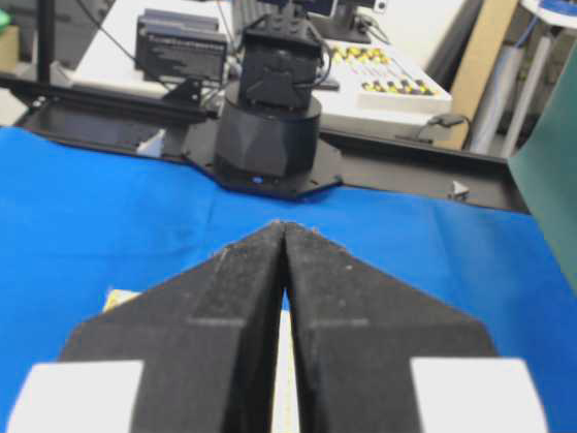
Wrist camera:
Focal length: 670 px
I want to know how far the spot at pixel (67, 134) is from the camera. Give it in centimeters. 87.1 cm.
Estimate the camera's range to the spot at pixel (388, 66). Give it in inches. It's about 51.0 in away.
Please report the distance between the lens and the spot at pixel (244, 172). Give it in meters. Estimated at 0.806 m.
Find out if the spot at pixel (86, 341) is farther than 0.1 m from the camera no
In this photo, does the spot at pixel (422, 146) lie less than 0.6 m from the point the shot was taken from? no
